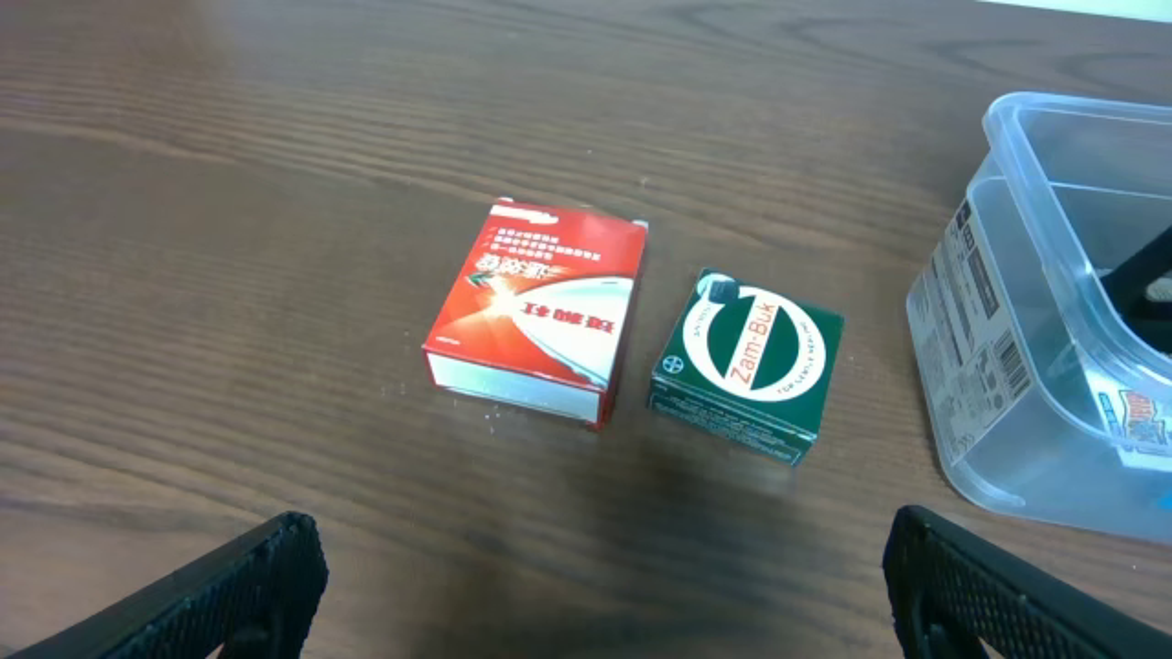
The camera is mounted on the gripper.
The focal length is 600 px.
> would the red box at pixel x=522, y=345 be more than 4.2 centimeters across
Yes.
> gripper aperture needed for the dark green ointment box at pixel x=746, y=359?
6.1 centimeters.
